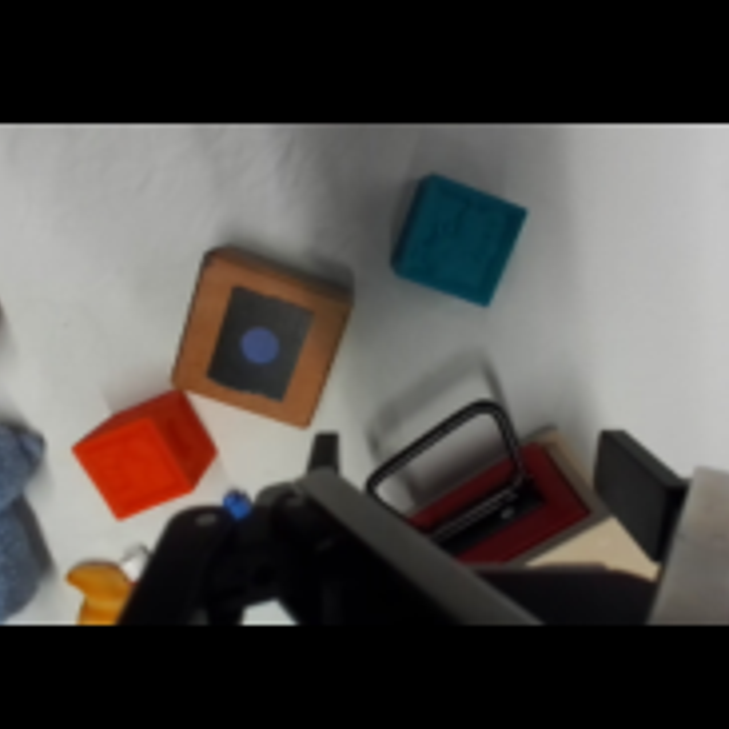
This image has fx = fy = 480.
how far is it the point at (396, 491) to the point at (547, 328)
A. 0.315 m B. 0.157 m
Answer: B
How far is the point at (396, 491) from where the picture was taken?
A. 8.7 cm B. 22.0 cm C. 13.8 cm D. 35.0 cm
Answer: D
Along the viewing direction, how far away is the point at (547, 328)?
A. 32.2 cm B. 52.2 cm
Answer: A
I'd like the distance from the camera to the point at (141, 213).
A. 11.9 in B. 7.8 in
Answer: A
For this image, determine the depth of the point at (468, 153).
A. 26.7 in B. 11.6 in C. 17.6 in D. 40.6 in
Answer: B
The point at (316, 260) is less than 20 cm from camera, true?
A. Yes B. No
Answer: B
